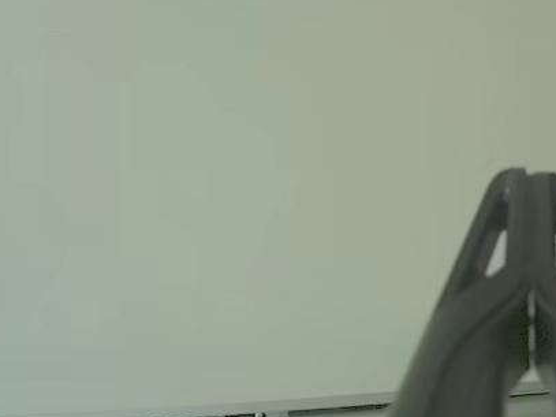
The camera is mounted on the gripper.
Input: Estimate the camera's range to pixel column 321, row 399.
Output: 1066 millimeters
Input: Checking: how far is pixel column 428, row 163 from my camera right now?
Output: 813 millimeters
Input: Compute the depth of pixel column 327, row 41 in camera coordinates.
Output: 742 millimeters
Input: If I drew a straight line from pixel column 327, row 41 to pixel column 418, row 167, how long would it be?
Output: 189 millimeters
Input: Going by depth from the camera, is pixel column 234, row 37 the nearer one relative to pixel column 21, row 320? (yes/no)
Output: yes
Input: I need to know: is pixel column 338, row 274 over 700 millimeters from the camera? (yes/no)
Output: yes
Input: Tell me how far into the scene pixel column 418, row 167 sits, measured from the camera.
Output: 818 millimeters
